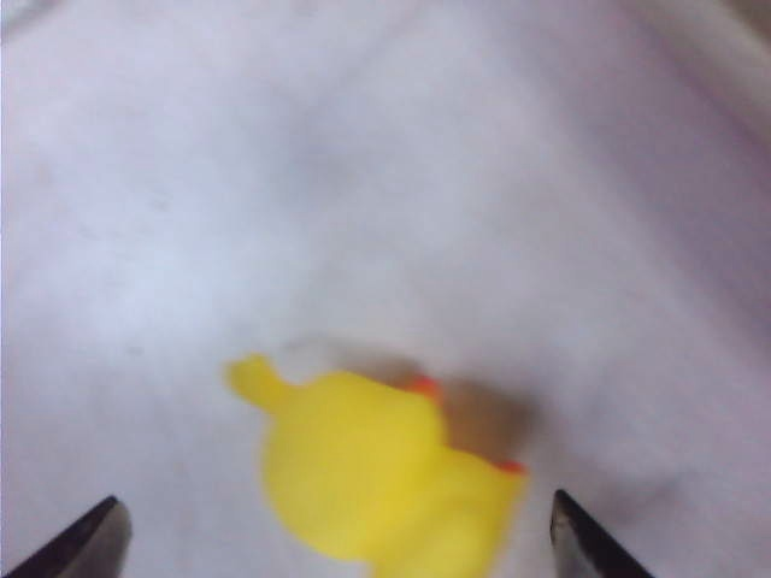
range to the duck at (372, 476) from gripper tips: 0.3 inches
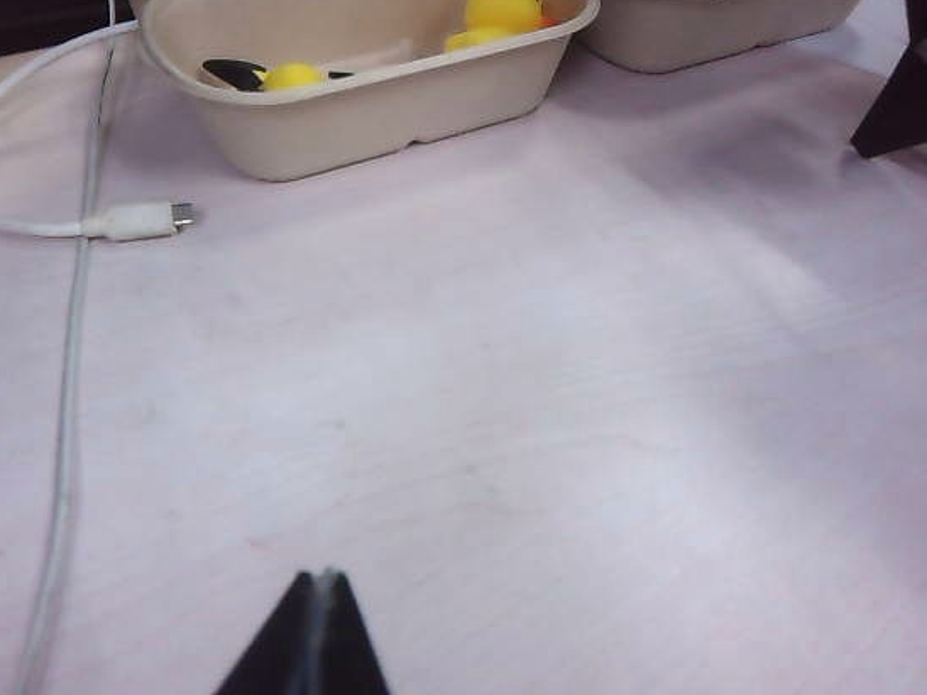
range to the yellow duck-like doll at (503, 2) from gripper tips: 11.6 inches
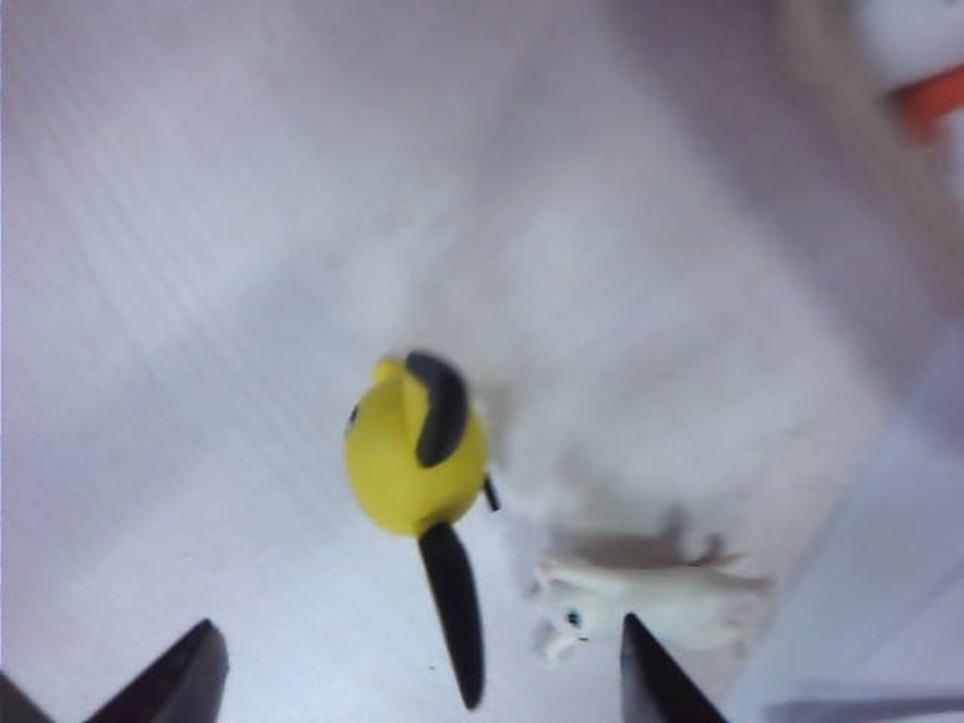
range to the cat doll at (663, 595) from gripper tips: 4.3 inches
